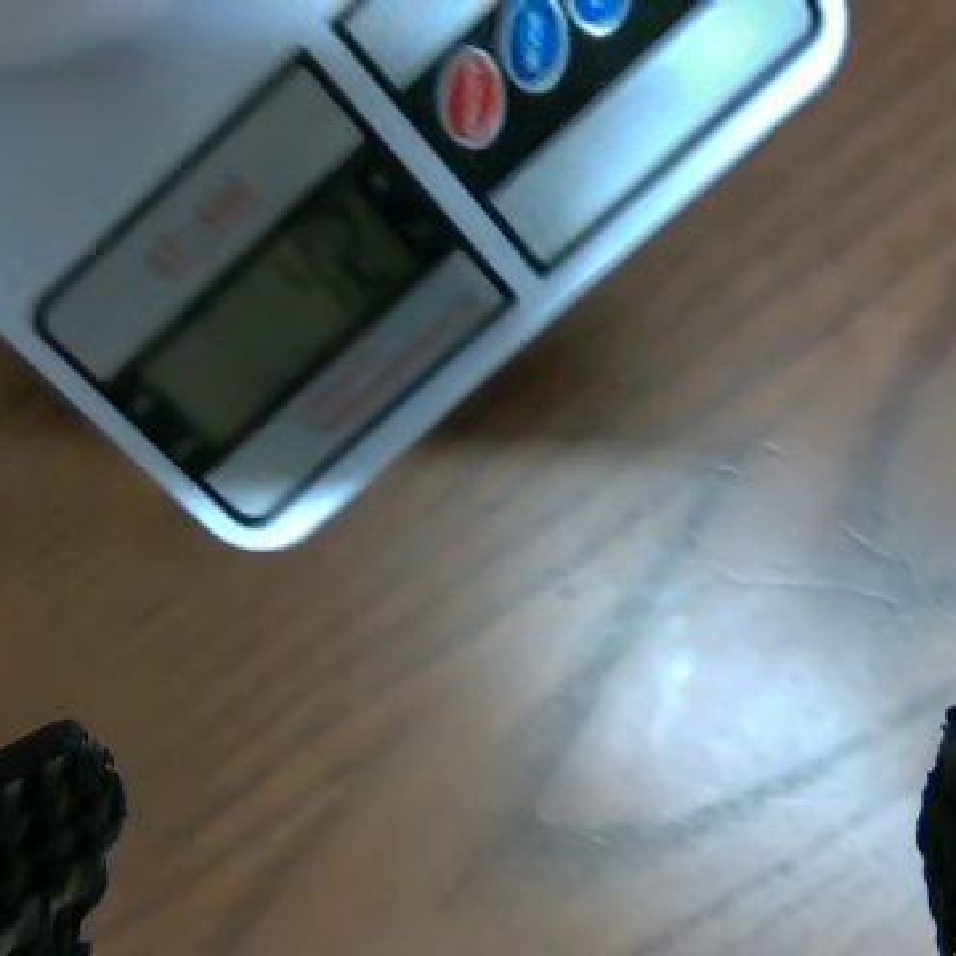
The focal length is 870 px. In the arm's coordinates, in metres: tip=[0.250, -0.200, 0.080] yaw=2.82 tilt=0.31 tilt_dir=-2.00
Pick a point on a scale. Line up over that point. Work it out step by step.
Scale: at (269, 211)
Spot straight below the gripper: (509, 576)
Error right in the image ≈ -0.042 m
Error up in the image ≈ 0.070 m
Image right, in the arm's axes = (cos(yaw), sin(yaw)) = (cos(2.82), sin(2.82)) = (-0.949, 0.316)
Image up, in the arm's axes = (-sin(yaw), cos(yaw)) = (-0.316, -0.949)
Move = error right · image right + error up · image up = -0.042 · (-0.949, 0.316) + 0.070 · (-0.316, -0.949) = (0.018, -0.080) m
Goal = tip + move = (0.250, -0.200) + (0.018, -0.080) = (0.268, -0.280) m
Length of the move = √(0.018² + (-0.080)²) = 0.082 m
Lined up to begin with (within 0.02 m)? 0.082 ≥ 0.02, so no
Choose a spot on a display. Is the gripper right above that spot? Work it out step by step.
Display: at (335, 266)
Spot straight below the gripper: (509, 576)
Error right in the image ≈ -0.031 m
Error up in the image ≈ 0.061 m
Image right, in the arm's axes = (cos(yaw), sin(yaw)) = (cos(2.82), sin(2.82)) = (-0.949, 0.316)
Image up, in the arm's axes = (-sin(yaw), cos(yaw)) = (-0.316, -0.949)
Move = error right · image right + error up · image up = -0.031 · (-0.949, 0.316) + 0.061 · (-0.316, -0.949) = (0.010, -0.068) m
Goal = tip + move = (0.250, -0.200) + (0.010, -0.068) = (0.260, -0.268) m
Length of the move = √(0.010² + (-0.068)²) = 0.069 m
Lined up (within 0.02 m)? 0.069 ≥ 0.02, so no
